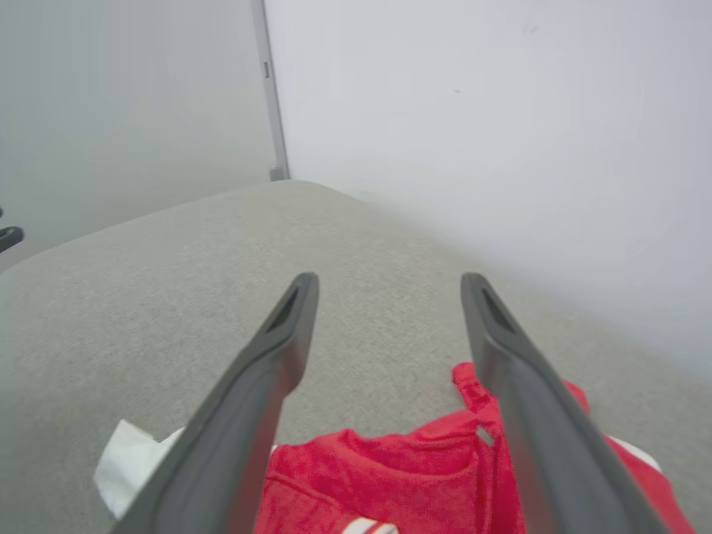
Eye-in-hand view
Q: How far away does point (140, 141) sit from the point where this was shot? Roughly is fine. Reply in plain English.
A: 884 millimeters.
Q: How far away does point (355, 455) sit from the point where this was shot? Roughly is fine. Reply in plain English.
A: 201 millimeters.
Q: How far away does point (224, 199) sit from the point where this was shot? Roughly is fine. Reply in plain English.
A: 638 millimeters.
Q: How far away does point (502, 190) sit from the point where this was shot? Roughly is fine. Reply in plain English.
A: 574 millimeters.
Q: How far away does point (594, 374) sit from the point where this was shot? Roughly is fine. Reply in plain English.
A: 295 millimeters.
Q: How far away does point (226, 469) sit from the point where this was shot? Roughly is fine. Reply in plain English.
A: 61 millimeters.
